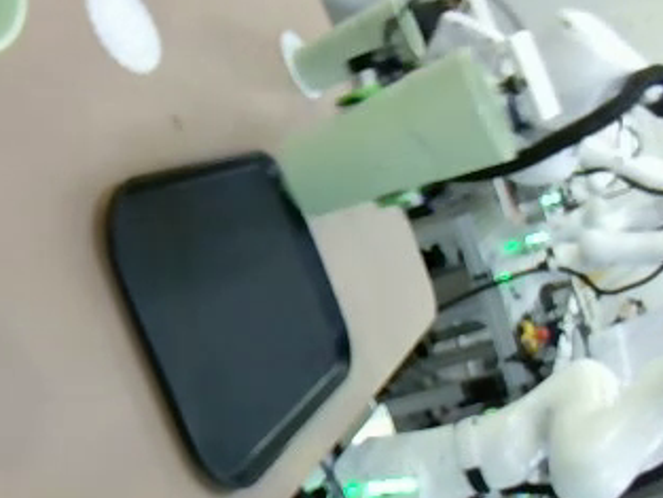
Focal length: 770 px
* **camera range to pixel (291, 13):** 1077 mm
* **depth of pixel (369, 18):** 946 mm
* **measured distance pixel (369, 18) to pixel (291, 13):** 174 mm
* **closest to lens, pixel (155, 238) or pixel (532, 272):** pixel (155, 238)
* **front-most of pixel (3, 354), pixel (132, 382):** pixel (3, 354)
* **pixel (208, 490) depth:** 567 mm
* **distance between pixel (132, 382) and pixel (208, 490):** 109 mm
